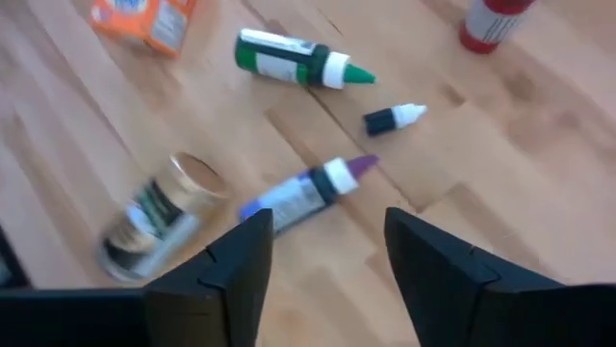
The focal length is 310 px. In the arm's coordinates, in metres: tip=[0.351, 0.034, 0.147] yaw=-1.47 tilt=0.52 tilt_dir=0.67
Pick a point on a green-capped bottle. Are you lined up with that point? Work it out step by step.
Green-capped bottle: at (285, 58)
Going straight down, the gripper lands at: (374, 207)
Offset right in the image ≈ -0.064 m
Offset up in the image ≈ 0.118 m
Image right, in the arm's axes = (cos(yaw), sin(yaw)) = (cos(-1.47), sin(-1.47)) = (0.101, -0.995)
Image up, in the arm's axes = (-sin(yaw), cos(yaw)) = (0.995, 0.101)
Move = offset right × image right + offset up × image up = -0.064 × (0.101, -0.995) + 0.118 × (0.995, 0.101) = (0.111, 0.076) m
Goal = tip + move = (0.351, 0.034) + (0.111, 0.076) = (0.462, 0.110) m
Length of the move = √(0.111² + 0.076²) = 0.135 m
Lined up (within 0.02 m)? 0.135 ≥ 0.02, so no
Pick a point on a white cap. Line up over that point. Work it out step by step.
White cap: at (341, 177)
Going straight down, the gripper lands at: (374, 207)
Offset right in the image ≈ -0.022 m
Offset up in the image ≈ 0.023 m
Image right, in the arm's axes = (cos(yaw), sin(yaw)) = (cos(-1.47), sin(-1.47)) = (0.101, -0.995)
Image up, in the arm's axes = (-sin(yaw), cos(yaw)) = (0.995, 0.101)
Move = offset right × image right + offset up × image up = -0.022 × (0.101, -0.995) + 0.023 × (0.995, 0.101) = (0.021, 0.024) m
Goal = tip + move = (0.351, 0.034) + (0.021, 0.024) = (0.372, 0.058) m
Length of the move = √(0.021² + 0.024²) = 0.032 m
Lined up to begin with (within 0.02 m)? 0.032 ≥ 0.02, so no
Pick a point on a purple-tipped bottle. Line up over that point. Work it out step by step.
Purple-tipped bottle: at (306, 193)
Going straight down, the gripper lands at: (374, 207)
Offset right in the image ≈ -0.047 m
Offset up in the image ≈ 0.012 m
Image right, in the arm's axes = (cos(yaw), sin(yaw)) = (cos(-1.47), sin(-1.47)) = (0.101, -0.995)
Image up, in the arm's axes = (-sin(yaw), cos(yaw)) = (0.995, 0.101)
Move = offset right × image right + offset up × image up = -0.047 × (0.101, -0.995) + 0.012 × (0.995, 0.101) = (0.007, 0.048) m
Goal = tip + move = (0.351, 0.034) + (0.007, 0.048) = (0.358, 0.082) m
Length of the move = √(0.007² + 0.048²) = 0.049 m
Lined up to begin with (within 0.02 m)? 0.049 ≥ 0.02, so no
